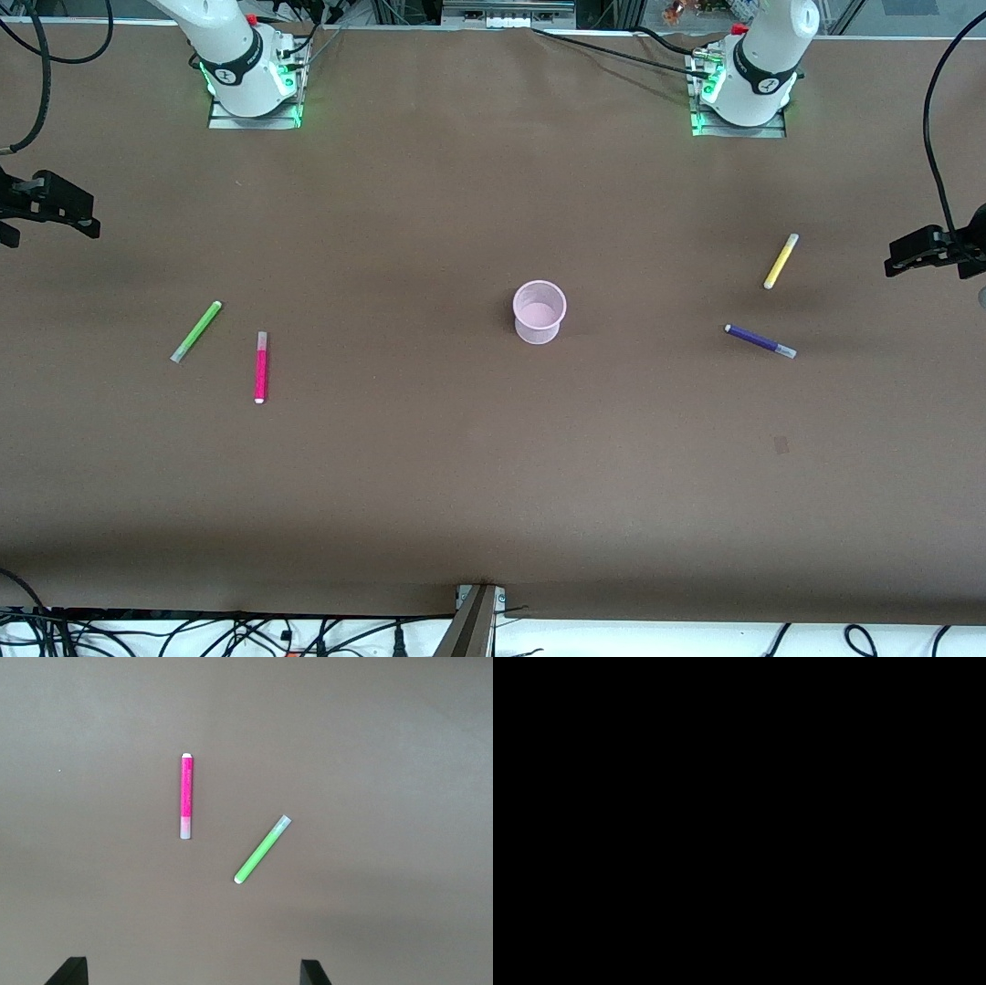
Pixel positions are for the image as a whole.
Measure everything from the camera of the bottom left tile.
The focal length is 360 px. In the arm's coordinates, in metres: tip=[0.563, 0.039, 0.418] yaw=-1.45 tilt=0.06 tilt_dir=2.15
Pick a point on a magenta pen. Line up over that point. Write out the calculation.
Magenta pen: at (187, 797)
Going straight down, the gripper lands at: (226, 837)
Gap right in the image ≈ -0.061 m
Gap up in the image ≈ 0.066 m
Image right, in the arm's axes = (cos(yaw), sin(yaw)) = (cos(-1.45), sin(-1.45)) = (0.121, -0.993)
Image up, in the arm's axes = (-sin(yaw), cos(yaw)) = (0.993, 0.121)
Move = gap right · image right + gap up · image up = -0.061 · (0.121, -0.993) + 0.066 · (0.993, 0.121) = (0.058, 0.069) m
New position = tip + move = (0.563, 0.039) + (0.058, 0.069) = (0.621, 0.108) m
Distance to move = √(0.058² + 0.069²) = 0.090 m
Lined up before moving (within 0.02 m)? 0.090 ≥ 0.02, so no
